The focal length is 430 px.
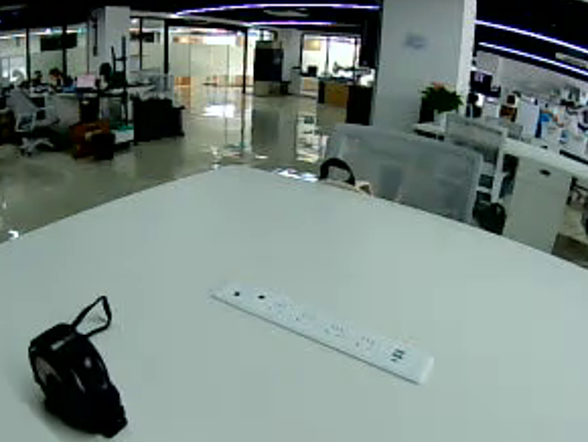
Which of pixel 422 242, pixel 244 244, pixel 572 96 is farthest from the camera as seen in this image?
pixel 572 96

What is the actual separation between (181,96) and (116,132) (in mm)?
1479

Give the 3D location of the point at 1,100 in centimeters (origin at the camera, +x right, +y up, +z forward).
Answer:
(-397.1, 191.1, 484.2)

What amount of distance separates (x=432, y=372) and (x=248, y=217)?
0.503m

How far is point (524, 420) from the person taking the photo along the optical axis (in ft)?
1.260

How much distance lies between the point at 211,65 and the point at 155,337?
5.773 metres

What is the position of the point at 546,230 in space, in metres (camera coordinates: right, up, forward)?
(1.750, 0.015, 2.611)

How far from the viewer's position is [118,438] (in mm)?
320

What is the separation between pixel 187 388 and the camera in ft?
1.293

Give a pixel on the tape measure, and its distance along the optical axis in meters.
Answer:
(80, 380), 0.308 meters

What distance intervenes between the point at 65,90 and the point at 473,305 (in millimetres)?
5449

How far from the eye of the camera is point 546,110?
4493mm

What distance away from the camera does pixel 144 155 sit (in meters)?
4.268

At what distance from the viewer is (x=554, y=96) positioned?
547.7cm

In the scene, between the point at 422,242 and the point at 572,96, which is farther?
the point at 572,96

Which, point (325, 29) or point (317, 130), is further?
point (325, 29)

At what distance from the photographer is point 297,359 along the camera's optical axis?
454 mm

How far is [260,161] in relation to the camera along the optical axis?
156.84 inches
